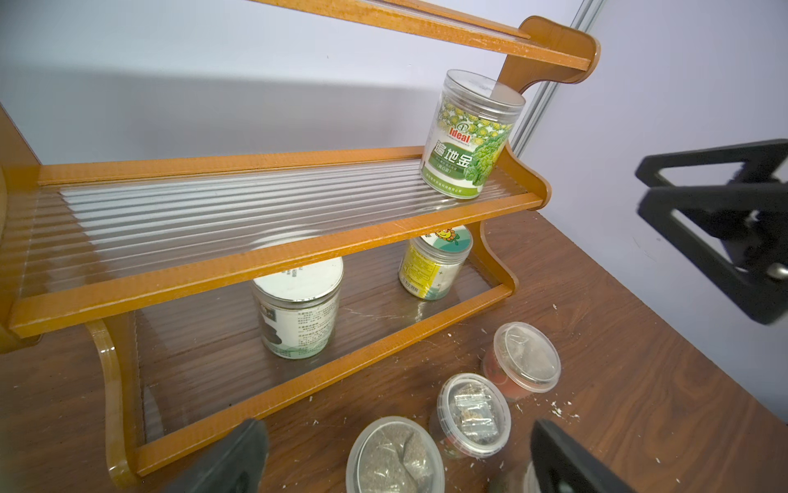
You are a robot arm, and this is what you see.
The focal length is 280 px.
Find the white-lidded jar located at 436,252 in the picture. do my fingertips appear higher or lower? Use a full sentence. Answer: In the picture, the fingertips appear lower than the white-lidded jar located at 436,252.
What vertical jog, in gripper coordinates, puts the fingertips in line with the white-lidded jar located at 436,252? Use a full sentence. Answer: The up/down offset of the white-lidded jar located at 436,252 from the tool axis, in the tool frame, is 5.5 cm down.
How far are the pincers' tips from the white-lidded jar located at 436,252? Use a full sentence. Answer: The white-lidded jar located at 436,252 sits 26.2 cm from the gripper's fingertips.
